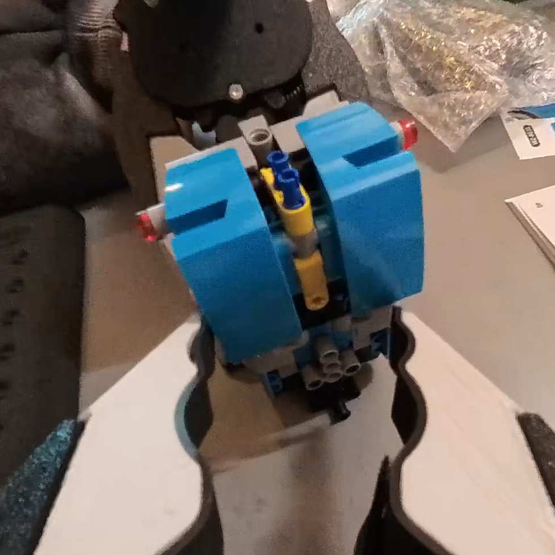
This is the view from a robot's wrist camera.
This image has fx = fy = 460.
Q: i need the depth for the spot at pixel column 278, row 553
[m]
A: About 0.162 m from the camera.
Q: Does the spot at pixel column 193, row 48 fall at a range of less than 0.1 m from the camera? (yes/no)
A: No
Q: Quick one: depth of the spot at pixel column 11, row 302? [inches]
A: I'd say 9.9 in.
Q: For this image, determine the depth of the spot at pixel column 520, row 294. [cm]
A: About 21.9 cm from the camera.
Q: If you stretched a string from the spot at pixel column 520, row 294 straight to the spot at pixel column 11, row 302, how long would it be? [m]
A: I get 0.259 m.
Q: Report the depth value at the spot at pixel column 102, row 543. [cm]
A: About 6.3 cm from the camera.
